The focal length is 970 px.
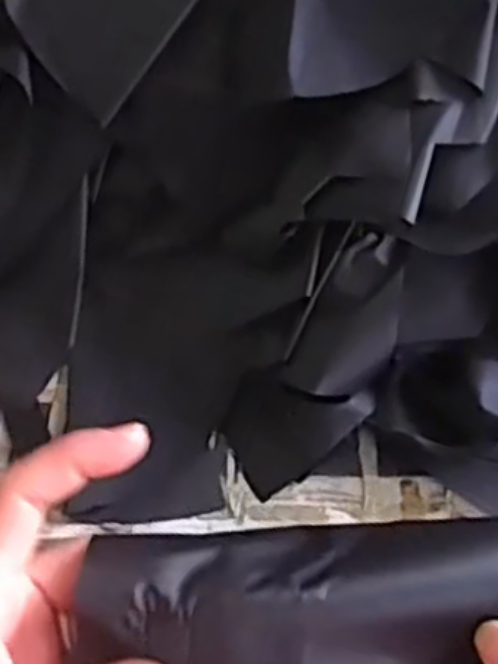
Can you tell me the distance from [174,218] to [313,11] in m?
0.138

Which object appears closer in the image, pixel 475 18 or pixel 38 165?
pixel 475 18

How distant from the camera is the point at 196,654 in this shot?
0.330 metres

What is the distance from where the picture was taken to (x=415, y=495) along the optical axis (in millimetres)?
525

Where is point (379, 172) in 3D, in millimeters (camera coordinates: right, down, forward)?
(69, -85, 508)

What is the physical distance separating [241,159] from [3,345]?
171mm

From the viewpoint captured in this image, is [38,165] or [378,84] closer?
[378,84]

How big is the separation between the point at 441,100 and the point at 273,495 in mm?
228

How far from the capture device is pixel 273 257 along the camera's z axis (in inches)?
20.91

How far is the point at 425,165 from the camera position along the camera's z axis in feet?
1.655

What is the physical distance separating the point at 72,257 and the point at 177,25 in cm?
14.5

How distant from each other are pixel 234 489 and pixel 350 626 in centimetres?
20.4

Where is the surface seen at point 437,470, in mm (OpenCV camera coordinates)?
(100, 73, 518)

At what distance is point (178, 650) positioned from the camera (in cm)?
32.6

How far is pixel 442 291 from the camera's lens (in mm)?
508

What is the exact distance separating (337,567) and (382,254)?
0.215 meters

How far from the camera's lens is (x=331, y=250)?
520 mm

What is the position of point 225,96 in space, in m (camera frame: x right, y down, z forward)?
(-0.013, -0.131, 0.534)

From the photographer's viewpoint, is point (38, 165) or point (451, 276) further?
point (38, 165)

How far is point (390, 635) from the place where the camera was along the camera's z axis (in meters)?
0.333

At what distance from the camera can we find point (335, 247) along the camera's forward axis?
51.9cm
